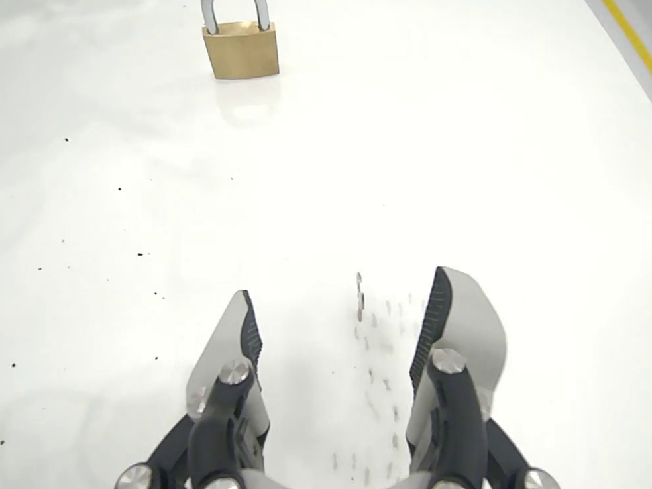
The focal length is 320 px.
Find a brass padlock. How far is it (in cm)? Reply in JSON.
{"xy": [240, 48], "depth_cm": 19.6}
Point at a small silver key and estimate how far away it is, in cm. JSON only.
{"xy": [361, 295], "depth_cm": 18.5}
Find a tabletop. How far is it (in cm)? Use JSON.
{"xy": [493, 121], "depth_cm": 22.6}
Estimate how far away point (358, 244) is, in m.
0.193
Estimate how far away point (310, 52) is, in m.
0.228
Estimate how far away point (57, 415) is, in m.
0.160
